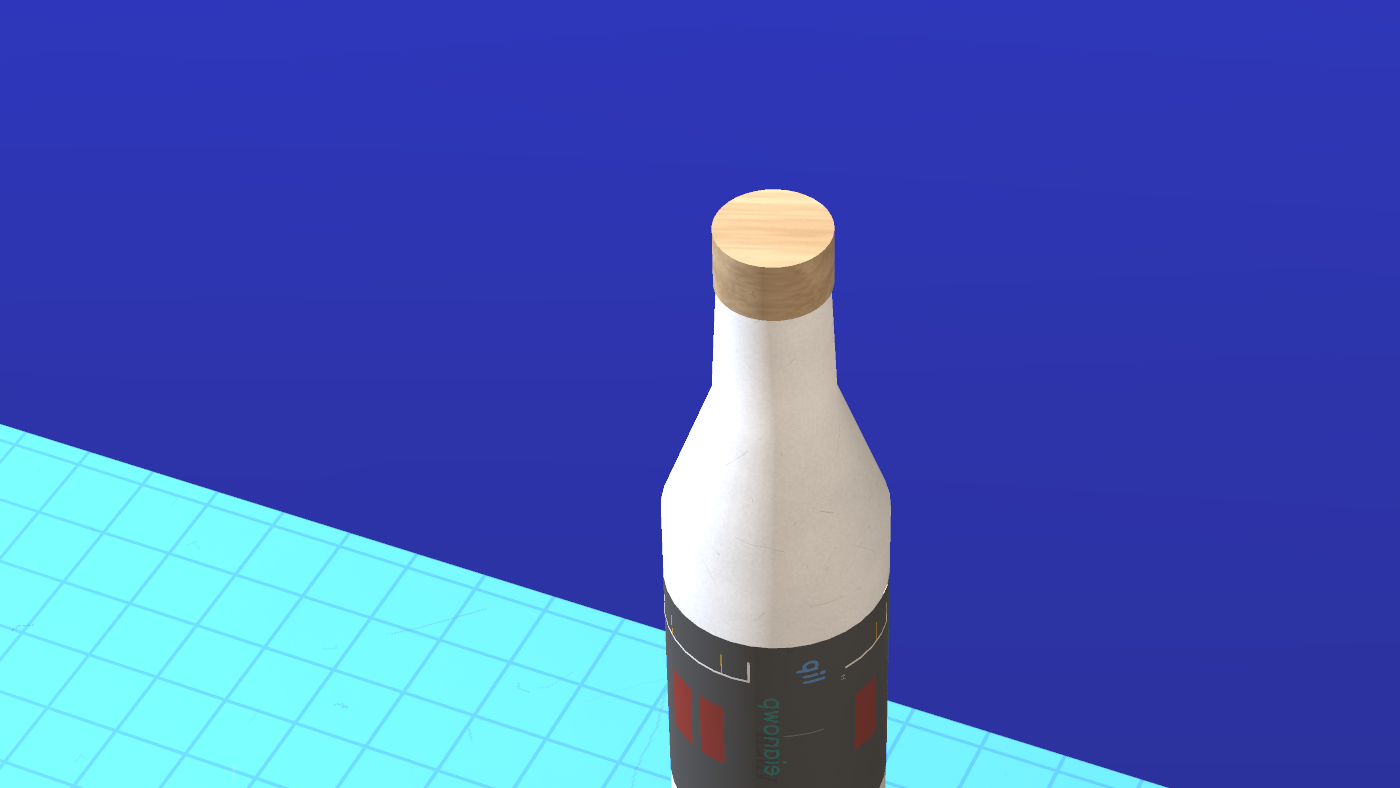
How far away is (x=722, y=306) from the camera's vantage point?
2.968ft

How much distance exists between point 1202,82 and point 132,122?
1.653 ft

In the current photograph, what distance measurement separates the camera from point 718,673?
0.965m

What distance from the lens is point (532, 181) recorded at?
1523mm

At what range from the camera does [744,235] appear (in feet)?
2.935

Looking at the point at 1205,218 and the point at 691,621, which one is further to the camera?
the point at 1205,218

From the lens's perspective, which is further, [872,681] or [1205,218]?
[1205,218]

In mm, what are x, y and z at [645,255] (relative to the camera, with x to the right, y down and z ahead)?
(-23, -57, 1522)

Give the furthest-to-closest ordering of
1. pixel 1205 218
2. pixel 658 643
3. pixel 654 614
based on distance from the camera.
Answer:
pixel 654 614 → pixel 1205 218 → pixel 658 643

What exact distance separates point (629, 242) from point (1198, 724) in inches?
12.48

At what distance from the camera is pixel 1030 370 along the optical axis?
1471 millimetres

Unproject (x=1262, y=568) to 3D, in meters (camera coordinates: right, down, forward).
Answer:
(0.227, 0.070, 1.486)

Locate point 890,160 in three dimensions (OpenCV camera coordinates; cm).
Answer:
(7.4, -9.1, 143.2)

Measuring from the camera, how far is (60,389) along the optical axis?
1746 millimetres

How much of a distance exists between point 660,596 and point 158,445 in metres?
0.262

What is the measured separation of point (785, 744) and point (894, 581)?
610 mm

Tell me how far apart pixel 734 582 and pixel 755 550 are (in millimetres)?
11

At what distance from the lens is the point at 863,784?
1003mm

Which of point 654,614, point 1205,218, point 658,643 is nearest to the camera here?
point 658,643

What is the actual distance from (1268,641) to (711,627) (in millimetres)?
604

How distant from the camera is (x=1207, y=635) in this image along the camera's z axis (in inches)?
59.99

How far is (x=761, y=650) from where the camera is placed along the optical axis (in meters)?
0.953
